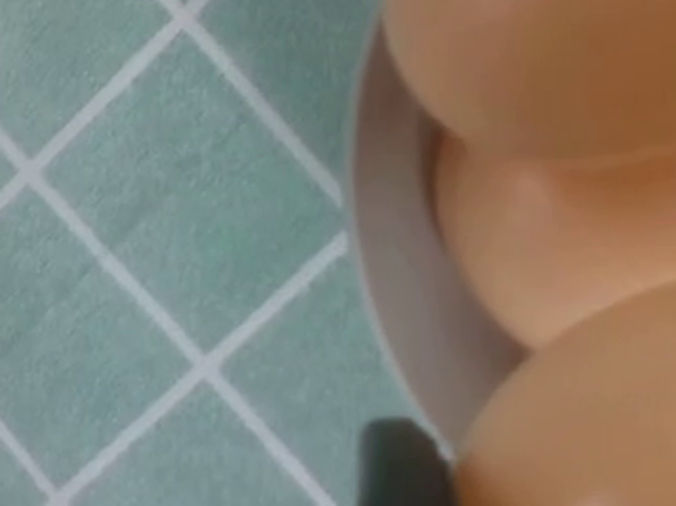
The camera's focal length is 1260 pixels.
For point (255, 253) versus point (498, 143), closer to the camera is point (498, 143).
Point (278, 427) has a depth from the camera of 9 inches.
The range from the camera to point (416, 108) is 7 inches.
The depth of point (156, 196) is 9 inches.
From the lens, point (208, 103) is about 9 inches away.
Relative to the camera, point (162, 408) sits at a depth of 9 inches.
The segment joining point (498, 143) and point (162, 408) has a length of 4 inches.
